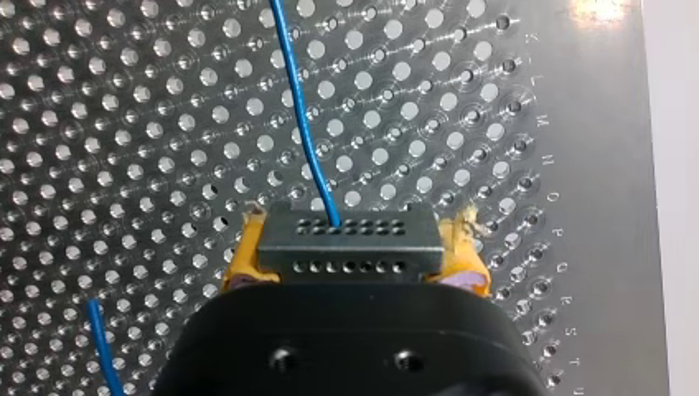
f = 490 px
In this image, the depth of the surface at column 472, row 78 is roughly 0.248 metres.
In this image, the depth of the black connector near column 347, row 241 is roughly 0.119 metres.
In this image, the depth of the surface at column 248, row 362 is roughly 0.073 metres.
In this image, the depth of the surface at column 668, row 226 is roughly 0.261 metres.
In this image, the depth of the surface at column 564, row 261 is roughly 0.270 metres.
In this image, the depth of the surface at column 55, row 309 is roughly 0.325 metres.
